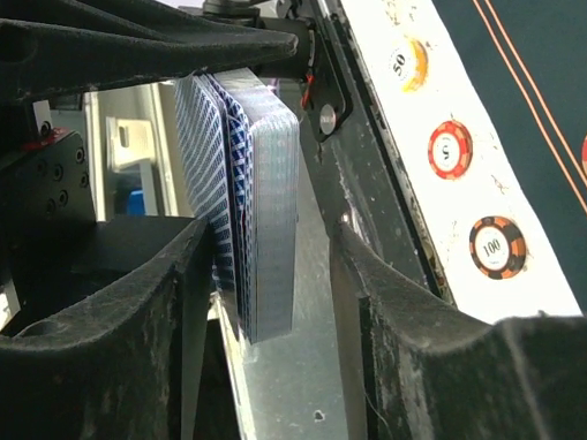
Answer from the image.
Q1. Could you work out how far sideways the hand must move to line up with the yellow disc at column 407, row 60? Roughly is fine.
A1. right 9 centimeters

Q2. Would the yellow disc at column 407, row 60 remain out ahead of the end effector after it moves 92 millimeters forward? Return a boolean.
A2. true

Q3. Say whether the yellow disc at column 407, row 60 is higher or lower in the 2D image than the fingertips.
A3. higher

